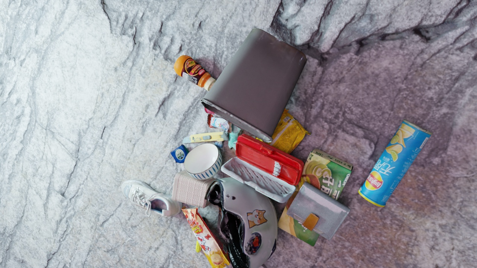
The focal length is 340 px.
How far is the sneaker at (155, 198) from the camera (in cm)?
114.2
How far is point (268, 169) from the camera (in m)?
0.844
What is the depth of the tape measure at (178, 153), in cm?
110.0
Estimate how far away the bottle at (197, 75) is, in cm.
102.4
